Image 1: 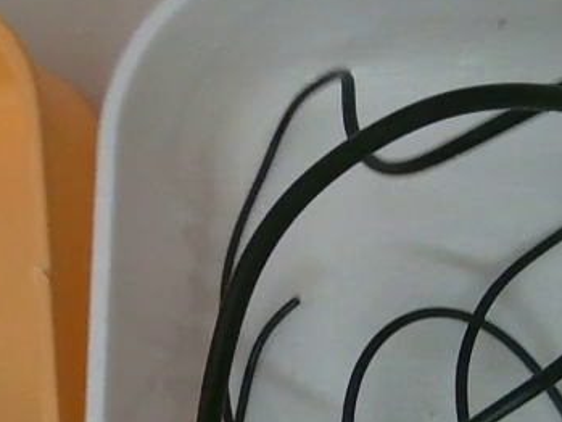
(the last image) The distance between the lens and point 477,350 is 19 centimetres.
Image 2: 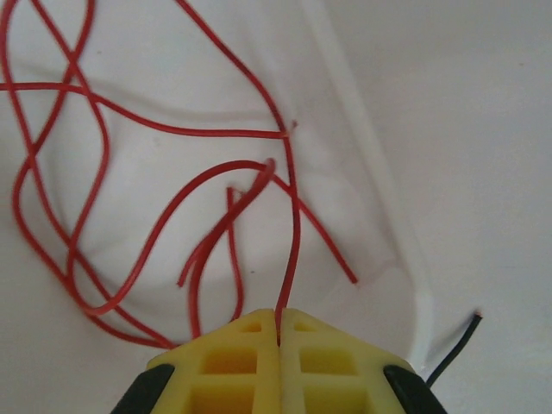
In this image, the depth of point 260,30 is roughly 15 centimetres.
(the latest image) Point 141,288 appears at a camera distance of 17 centimetres.
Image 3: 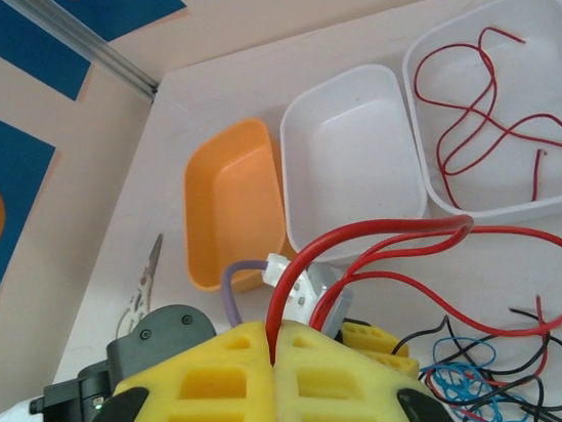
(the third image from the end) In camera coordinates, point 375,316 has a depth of 20 centimetres.
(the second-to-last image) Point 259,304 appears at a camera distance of 17 centimetres.
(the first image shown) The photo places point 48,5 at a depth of 24 centimetres.
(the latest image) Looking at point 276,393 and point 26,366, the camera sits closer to point 276,393.
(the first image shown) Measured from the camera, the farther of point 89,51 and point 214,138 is point 89,51.
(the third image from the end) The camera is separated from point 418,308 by 20 centimetres.
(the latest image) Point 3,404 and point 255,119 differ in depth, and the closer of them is point 255,119.
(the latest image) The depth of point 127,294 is 70 centimetres.
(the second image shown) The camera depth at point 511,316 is 17 centimetres.
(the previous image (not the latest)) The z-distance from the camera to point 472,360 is 17 centimetres.
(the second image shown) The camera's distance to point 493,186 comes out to 16 centimetres.
